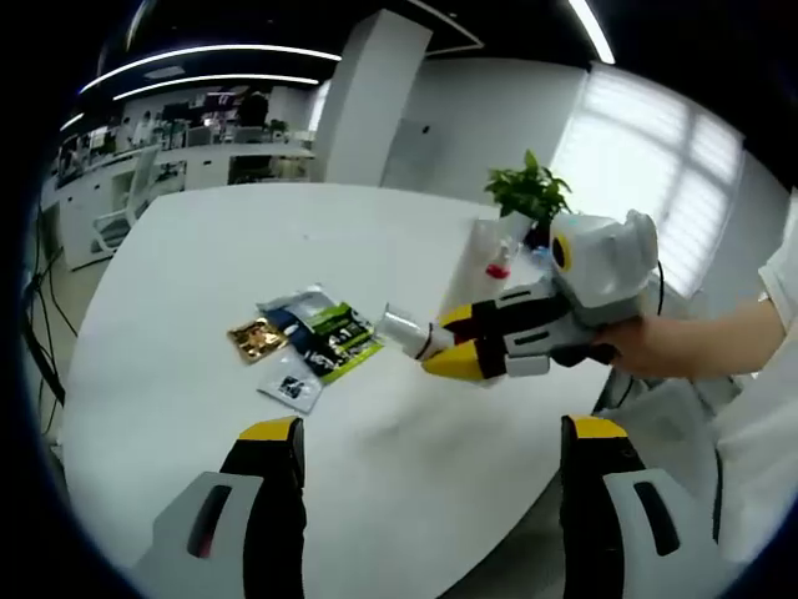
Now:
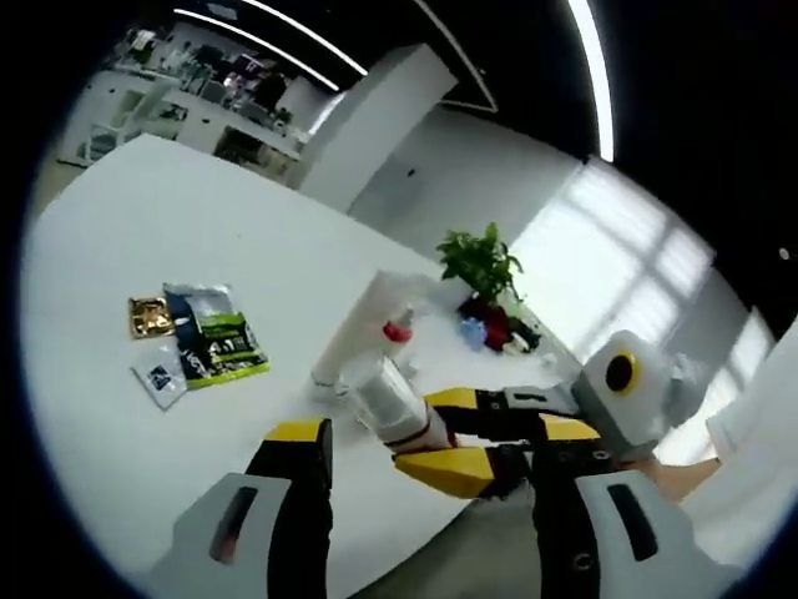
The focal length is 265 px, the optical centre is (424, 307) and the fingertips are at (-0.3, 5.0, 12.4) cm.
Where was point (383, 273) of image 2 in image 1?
[478, 221]
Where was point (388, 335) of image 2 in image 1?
[491, 274]
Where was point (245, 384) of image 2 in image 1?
[372, 363]
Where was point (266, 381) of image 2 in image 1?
[389, 353]
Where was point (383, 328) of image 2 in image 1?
[486, 270]
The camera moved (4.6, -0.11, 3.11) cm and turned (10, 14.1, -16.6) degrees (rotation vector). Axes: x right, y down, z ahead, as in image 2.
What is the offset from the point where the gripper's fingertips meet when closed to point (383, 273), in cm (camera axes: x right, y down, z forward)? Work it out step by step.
Same point in image 1: (478, 221)
Lens distortion: too large to triangulate
Depth: about 23.3 cm
Right of the camera = (x - centre x) * depth / focal length = (383 - 424) * 23.3 / 265 = -3.6 cm
Down from the camera = (y - centre y) * depth / focal length = (273 - 307) * 23.3 / 265 = -3.0 cm
Offset = (right, down, depth) - fingertips = (-3.6, -3.0, 23.3) - (-0.3, 5.0, 12.4) = (-3.3, -8.0, 10.9) cm
Is that point where the fingertips would close? no
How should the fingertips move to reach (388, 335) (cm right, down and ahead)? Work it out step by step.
Same point in image 1: (491, 274)
Lens distortion: too large to triangulate
Depth: about 29.7 cm
Right of the camera = (x - centre x) * depth / focal length = (388 - 424) * 29.7 / 265 = -4.0 cm
Down from the camera = (y - centre y) * depth / focal length = (335 - 307) * 29.7 / 265 = 3.1 cm
Offset = (right, down, depth) - fingertips = (-4.0, 3.1, 29.7) - (-0.3, 5.0, 12.4) = (-3.7, -1.9, 17.3) cm
Is that point where the fingertips would close? no
